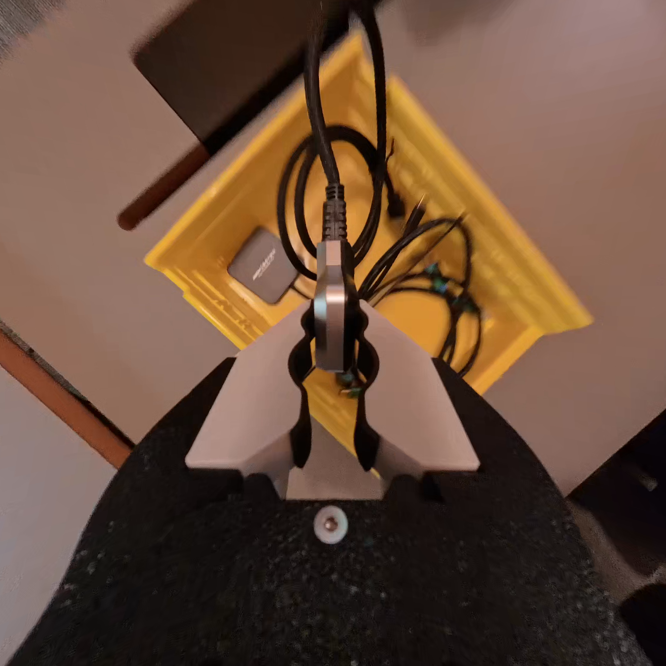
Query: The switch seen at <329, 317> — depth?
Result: About 4.6 in.
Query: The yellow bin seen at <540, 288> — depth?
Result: About 9.3 in.
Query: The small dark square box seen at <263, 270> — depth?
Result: About 11.3 in.
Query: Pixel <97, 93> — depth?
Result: About 10.5 in.
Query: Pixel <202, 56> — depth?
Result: About 10.7 in.
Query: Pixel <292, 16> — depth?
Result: About 10.8 in.
